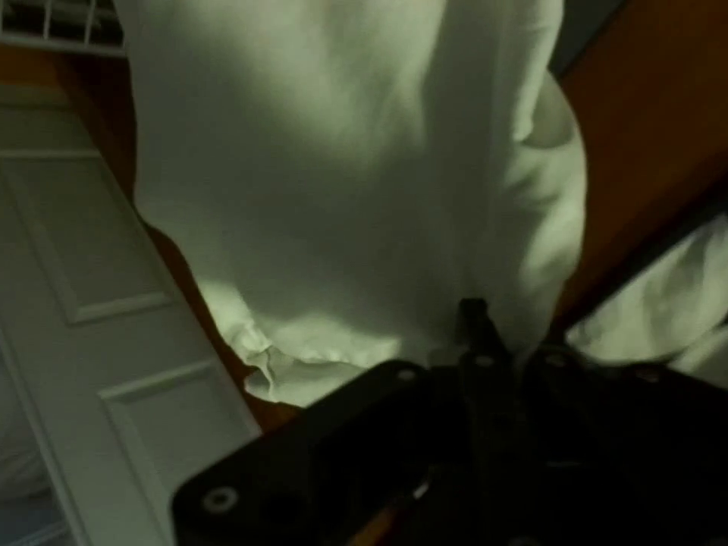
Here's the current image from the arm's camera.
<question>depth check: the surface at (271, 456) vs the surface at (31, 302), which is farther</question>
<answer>The surface at (31, 302)</answer>
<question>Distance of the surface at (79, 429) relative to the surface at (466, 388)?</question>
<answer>96.1 cm</answer>
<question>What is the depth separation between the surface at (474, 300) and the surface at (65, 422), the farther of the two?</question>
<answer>74.8 cm</answer>
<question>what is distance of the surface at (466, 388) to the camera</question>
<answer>11.1 cm</answer>
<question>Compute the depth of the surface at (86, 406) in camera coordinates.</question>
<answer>94.0 cm</answer>
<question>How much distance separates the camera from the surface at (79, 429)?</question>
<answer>91.3 cm</answer>
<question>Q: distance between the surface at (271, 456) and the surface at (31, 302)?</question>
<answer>109.8 cm</answer>
